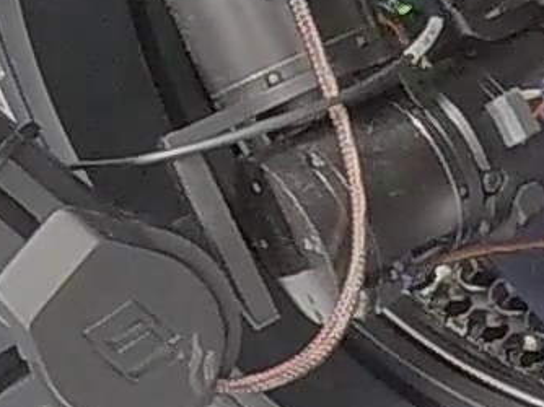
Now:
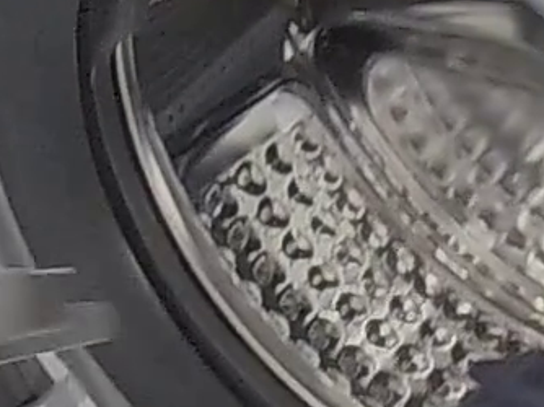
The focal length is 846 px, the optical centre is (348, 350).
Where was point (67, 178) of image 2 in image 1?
[105, 42]
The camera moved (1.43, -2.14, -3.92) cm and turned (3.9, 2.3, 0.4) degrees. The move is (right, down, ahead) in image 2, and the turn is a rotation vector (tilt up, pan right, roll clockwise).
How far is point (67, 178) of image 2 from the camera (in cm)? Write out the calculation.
In image 1: (105, 42)
Lens distortion: too large to triangulate
Depth: about 33.9 cm
